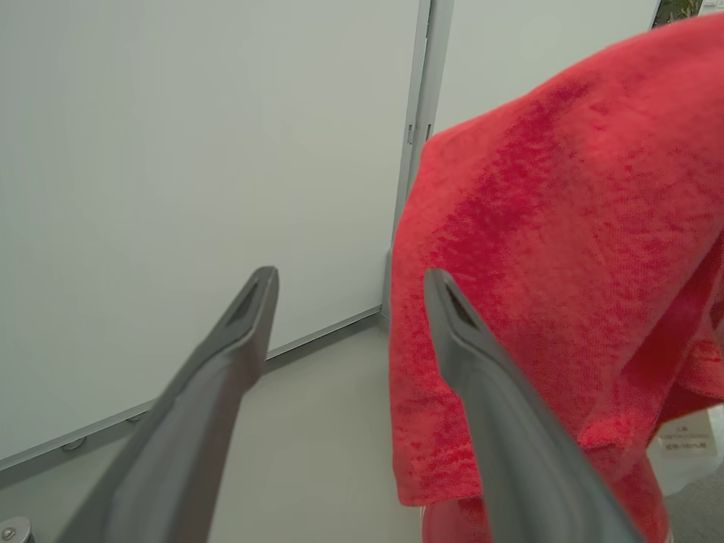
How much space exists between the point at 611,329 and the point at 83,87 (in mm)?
514

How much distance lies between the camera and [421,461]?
140 millimetres

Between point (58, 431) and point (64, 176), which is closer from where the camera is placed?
point (64, 176)

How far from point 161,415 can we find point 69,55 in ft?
1.56

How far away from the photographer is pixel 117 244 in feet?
1.54

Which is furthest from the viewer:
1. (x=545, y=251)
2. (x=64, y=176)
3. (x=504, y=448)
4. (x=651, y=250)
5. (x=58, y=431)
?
(x=58, y=431)

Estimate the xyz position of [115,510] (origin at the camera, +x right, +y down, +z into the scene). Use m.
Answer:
(-0.035, 0.034, 0.049)

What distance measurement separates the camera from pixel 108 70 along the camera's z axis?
37.9 cm

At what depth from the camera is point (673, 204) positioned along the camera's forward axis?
98mm

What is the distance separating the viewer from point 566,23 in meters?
0.81

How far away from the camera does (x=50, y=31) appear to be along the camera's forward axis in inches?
13.05

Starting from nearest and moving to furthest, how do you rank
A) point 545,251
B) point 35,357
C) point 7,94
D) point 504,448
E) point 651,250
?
1. point 504,448
2. point 651,250
3. point 545,251
4. point 7,94
5. point 35,357

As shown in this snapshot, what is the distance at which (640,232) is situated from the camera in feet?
0.34

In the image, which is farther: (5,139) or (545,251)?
(5,139)

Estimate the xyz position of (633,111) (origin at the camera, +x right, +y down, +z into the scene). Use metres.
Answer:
(0.077, -0.045, 0.103)

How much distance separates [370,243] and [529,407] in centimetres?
73.0

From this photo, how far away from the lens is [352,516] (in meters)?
0.56

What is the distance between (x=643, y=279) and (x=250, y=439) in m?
0.69

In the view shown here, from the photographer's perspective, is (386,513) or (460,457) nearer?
(460,457)

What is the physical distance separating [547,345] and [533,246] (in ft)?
0.11

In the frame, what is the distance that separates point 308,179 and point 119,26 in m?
0.33

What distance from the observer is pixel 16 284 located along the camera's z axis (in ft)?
1.36

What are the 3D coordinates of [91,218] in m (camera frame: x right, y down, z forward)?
(-0.343, -0.068, 0.437)
